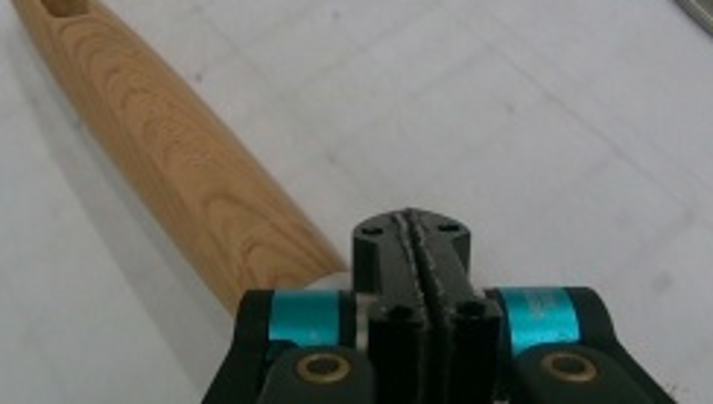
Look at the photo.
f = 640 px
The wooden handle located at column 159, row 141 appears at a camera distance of 0.11 metres.
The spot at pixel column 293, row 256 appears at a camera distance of 0.10 metres.
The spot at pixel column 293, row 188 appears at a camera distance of 0.14 metres.
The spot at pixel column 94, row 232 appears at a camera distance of 0.13 metres.
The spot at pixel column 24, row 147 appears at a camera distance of 0.15 metres.
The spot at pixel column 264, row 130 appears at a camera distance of 0.15 metres.
